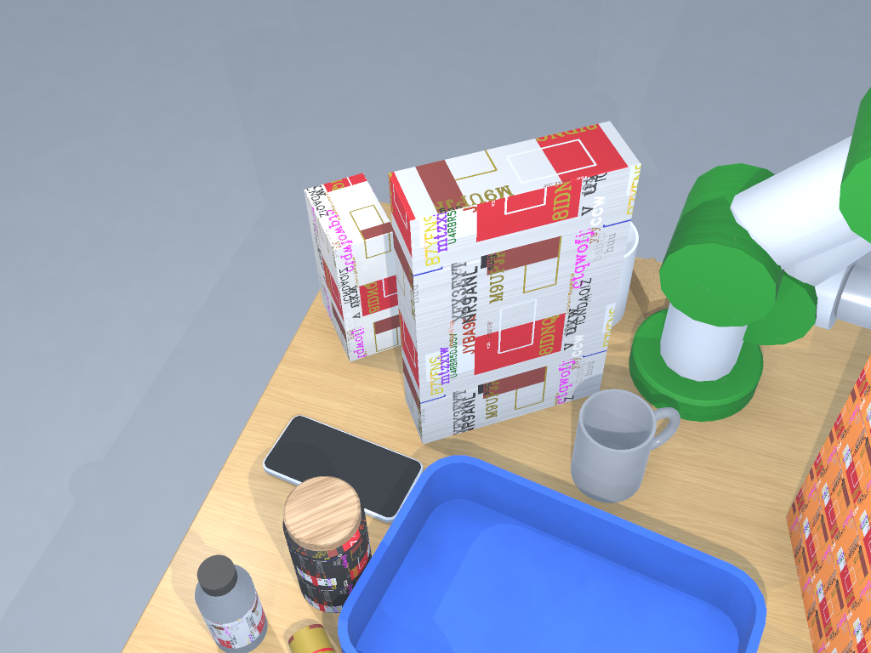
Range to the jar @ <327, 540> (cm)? 76.7 centimetres
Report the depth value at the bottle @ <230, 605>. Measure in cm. 78.2 centimetres
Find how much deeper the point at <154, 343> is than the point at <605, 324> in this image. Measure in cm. 98.2 centimetres
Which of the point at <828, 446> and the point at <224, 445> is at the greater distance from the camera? The point at <224, 445>
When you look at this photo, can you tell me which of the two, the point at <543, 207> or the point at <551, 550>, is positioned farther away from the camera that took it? The point at <551, 550>
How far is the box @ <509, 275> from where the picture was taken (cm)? 82.7 centimetres
